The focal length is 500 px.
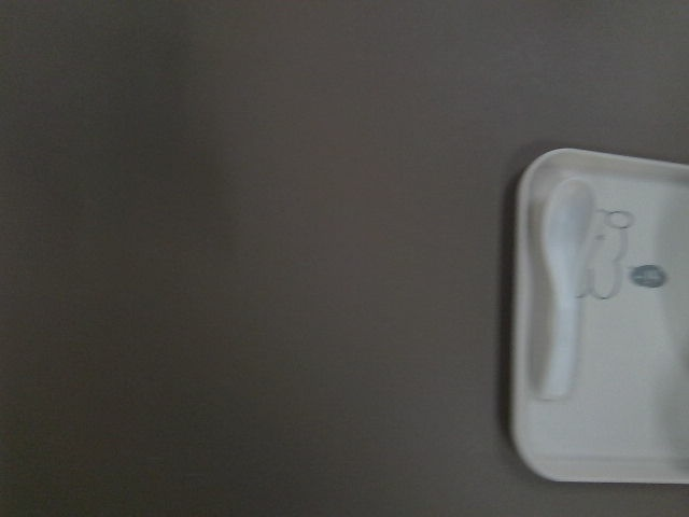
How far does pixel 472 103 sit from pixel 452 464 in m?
0.240

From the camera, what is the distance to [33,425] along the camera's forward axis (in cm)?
28.8

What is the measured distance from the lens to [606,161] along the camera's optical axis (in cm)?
34.9

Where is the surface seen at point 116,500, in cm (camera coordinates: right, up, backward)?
(-13.5, -14.2, -29.6)

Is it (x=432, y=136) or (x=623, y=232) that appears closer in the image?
(x=432, y=136)

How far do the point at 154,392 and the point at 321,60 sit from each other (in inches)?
9.01

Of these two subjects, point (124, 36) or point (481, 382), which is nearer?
point (124, 36)

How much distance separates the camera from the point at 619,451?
0.351 meters

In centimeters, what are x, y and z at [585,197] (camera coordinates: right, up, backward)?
(16.7, 4.4, -34.7)

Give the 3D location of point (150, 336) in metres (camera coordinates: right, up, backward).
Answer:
(-0.116, -0.045, -0.299)

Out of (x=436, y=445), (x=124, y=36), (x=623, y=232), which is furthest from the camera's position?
(x=623, y=232)

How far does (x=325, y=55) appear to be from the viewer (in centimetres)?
31.8

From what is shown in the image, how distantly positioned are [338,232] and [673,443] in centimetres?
28.6

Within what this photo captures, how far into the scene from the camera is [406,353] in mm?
327

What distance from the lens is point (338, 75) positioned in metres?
0.319

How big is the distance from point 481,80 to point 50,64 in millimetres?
267

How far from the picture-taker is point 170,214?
0.987 feet

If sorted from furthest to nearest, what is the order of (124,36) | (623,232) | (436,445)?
(623,232), (436,445), (124,36)

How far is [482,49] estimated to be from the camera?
1.106 feet

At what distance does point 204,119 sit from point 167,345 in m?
0.138

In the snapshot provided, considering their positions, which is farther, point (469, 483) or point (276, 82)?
point (469, 483)

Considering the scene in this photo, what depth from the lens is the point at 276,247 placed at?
0.312m

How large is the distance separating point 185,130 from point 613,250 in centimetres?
29.8
